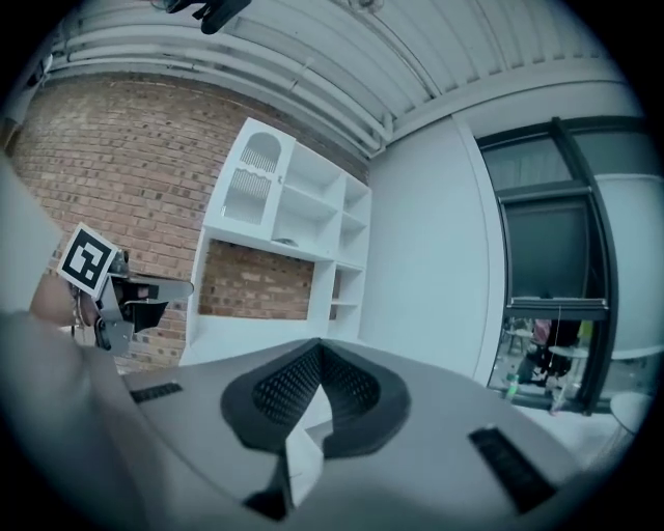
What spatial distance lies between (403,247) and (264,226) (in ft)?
3.339

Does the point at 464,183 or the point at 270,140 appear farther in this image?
the point at 464,183

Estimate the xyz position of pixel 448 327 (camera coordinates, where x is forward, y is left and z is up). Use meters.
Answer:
(0.805, -0.769, -0.400)

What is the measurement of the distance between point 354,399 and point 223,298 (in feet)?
3.236

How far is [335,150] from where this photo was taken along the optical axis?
137.4 centimetres

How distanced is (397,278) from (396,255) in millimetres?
186

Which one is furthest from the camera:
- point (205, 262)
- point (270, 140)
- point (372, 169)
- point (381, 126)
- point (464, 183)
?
point (372, 169)

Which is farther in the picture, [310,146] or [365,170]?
[365,170]

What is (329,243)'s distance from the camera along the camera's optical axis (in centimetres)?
98.8

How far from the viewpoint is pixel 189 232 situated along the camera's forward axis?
70.9 centimetres

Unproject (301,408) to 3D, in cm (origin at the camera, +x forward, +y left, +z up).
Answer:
(7.8, 1.6, -9.2)

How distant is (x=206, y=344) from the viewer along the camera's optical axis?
536 mm

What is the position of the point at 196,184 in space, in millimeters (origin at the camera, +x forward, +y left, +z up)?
(716, 780, 480)

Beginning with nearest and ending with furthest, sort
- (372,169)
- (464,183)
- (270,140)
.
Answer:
(270,140) < (464,183) < (372,169)

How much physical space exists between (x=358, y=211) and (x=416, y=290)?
75.8cm

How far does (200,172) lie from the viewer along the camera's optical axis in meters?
0.723

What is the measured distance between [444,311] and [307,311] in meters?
0.955

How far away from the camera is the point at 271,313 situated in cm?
98.8

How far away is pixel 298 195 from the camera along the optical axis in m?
0.835

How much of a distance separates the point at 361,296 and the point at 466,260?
0.738 m

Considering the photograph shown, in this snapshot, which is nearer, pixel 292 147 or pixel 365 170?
pixel 292 147

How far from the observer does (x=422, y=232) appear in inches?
41.84

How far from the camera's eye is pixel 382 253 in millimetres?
1306
